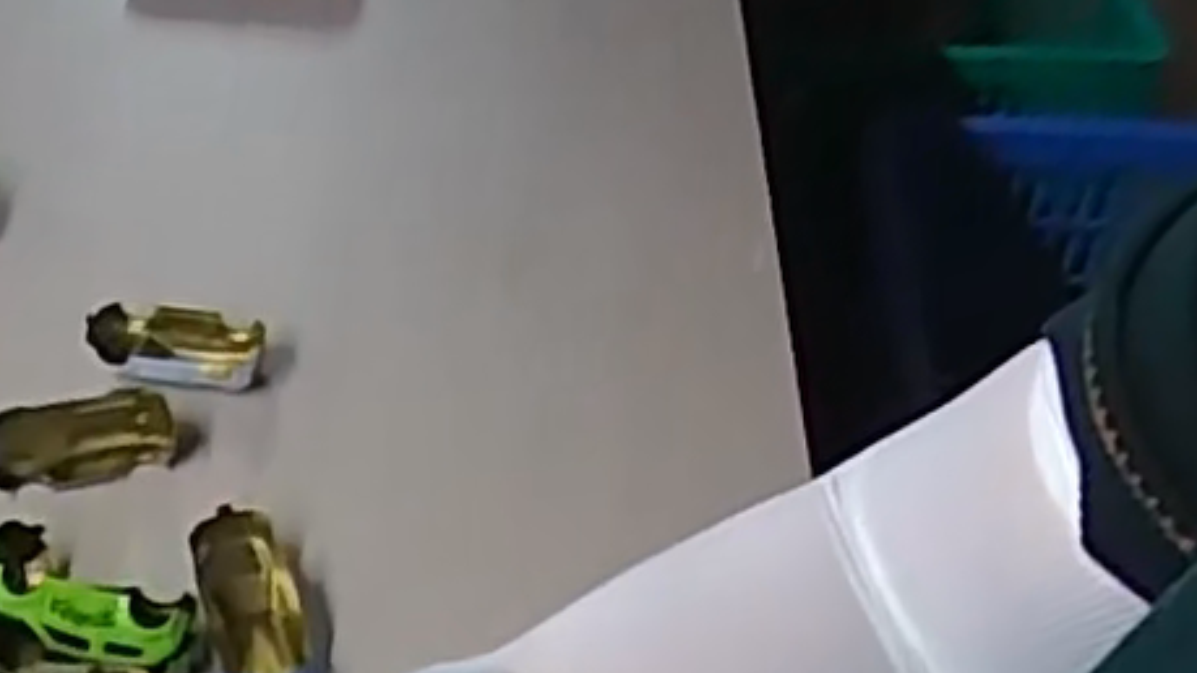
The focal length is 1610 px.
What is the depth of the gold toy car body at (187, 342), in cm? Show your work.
Opposite edges: (85, 336), (265, 353)
True size ≈ 6.6 cm
Apparent size = √((265 − 85)² + (353 − 336)²) = 181 px
Depth = focal length × true size ÷ apparent size = 1610 × 6.6 ÷ 181 = 58.7 cm
